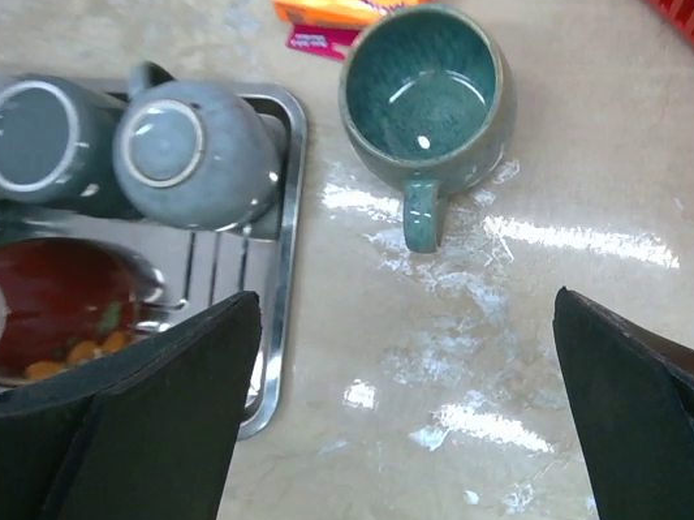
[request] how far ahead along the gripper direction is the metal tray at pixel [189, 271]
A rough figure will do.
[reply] about 0.15 metres
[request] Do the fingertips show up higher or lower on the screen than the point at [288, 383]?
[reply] higher
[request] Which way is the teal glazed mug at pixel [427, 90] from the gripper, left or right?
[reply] right
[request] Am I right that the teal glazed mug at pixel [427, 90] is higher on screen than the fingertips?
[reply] yes
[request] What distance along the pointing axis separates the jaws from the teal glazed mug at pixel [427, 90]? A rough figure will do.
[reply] about 0.22 metres
